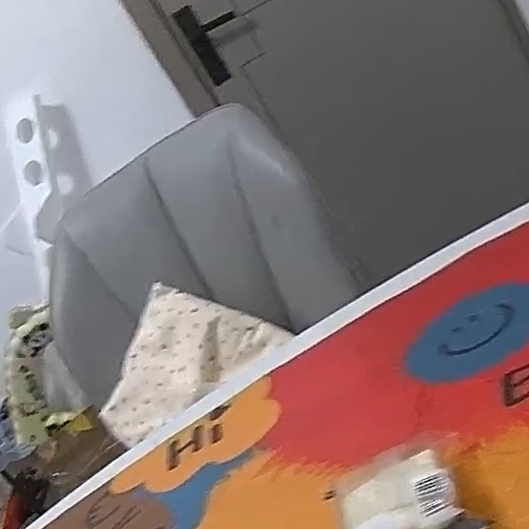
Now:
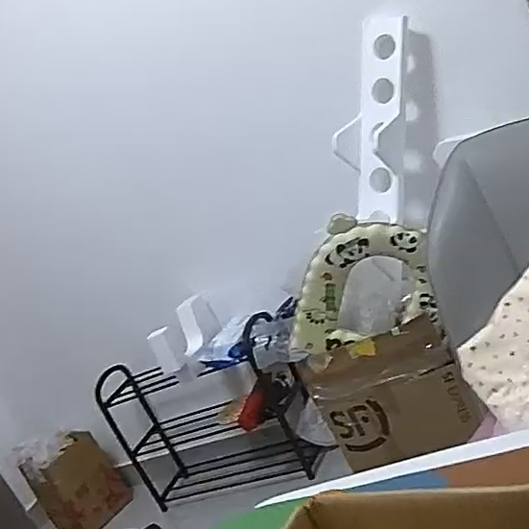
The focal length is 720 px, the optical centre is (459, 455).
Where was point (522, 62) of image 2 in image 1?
[155, 102]
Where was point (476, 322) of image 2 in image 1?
[111, 382]
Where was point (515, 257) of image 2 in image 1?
[130, 309]
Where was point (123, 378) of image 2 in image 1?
out of view
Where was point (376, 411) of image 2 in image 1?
hidden
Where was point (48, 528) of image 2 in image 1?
out of view
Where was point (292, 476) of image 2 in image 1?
out of view
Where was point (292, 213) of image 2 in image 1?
out of view
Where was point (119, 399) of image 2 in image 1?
out of view
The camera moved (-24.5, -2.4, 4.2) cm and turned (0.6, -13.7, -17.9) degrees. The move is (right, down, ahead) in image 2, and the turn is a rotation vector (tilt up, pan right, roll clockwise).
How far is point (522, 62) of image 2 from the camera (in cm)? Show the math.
Match in image 1: (155, 102)
Lens distortion: too large to triangulate
Depth by eye ≈ 164.2 cm
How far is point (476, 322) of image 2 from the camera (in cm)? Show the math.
Match in image 1: (111, 382)
Lens distortion: too large to triangulate
Depth by eye ≈ 104.0 cm
